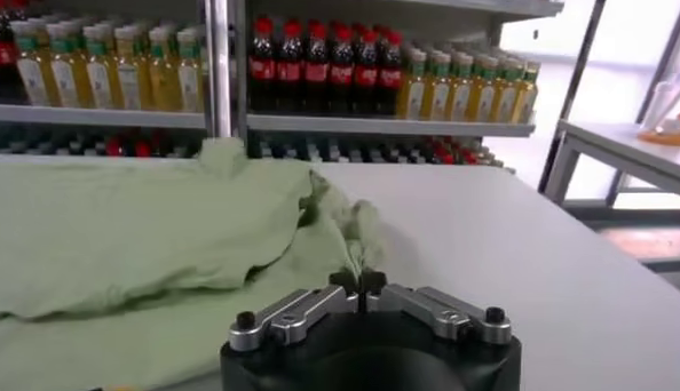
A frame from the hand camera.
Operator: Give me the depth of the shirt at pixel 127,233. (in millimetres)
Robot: The depth is 363 mm.
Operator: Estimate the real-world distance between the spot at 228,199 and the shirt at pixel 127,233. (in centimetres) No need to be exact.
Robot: Looks like 11 cm.
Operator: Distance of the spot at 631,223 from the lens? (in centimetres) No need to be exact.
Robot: About 216 cm.
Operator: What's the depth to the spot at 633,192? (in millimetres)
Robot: Somewhere near 2192 mm.
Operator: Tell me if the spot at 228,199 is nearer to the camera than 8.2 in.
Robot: no
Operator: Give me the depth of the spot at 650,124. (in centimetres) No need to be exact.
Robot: Roughly 91 cm from the viewpoint.
